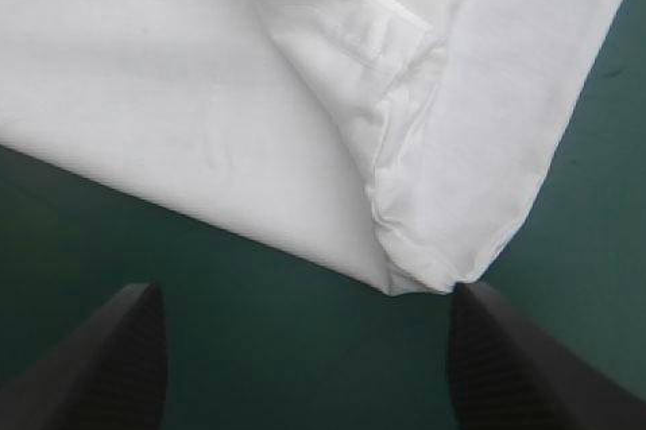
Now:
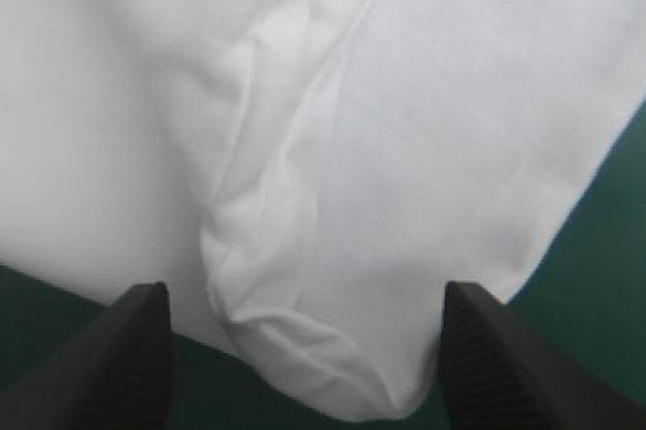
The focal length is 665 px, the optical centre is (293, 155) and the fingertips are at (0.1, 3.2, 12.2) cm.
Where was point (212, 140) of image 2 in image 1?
[371, 141]
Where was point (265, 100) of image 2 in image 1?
[393, 124]
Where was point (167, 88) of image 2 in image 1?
[350, 127]
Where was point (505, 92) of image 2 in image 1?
[504, 131]
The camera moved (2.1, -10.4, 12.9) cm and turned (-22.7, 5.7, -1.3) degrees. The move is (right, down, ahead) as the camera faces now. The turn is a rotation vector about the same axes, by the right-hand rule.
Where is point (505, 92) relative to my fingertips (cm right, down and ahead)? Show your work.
Same point in image 1: (504, 131)
Lens distortion: small
Corrected for the turn = (504, 131) rotated by (22.7, -5.7, 1.3) degrees = (453, -143)
Parallax in y = -143 − 92 = -235 px
Pixels from centre = -143 − 155 = -298 px
Depth = (focal length × move down − pixels from centre × move ahead) / parallax = (665 × (-10.4) − (-298) × 12.9) / (-235) = (-6916 − (-3844.2)) / (-235) = -3071.8 / (-235) = 13.1 cm
Right of the camera = (x − centre x) × depth / focal length = (505 − 293) × 13.1 / 665 = 4.2 cm
Down from the camera = (y − centre y) × depth / focal length = (92 − 155) × 13.1 / 665 = -1.2 cm
From the fingertips = (right, down, depth) − fingertips = (4.2, -1.2, 13.1) − (0.1, 3.2, 12.2) = (4.1, -4.4, 0.9) cm
Between the fingers? no
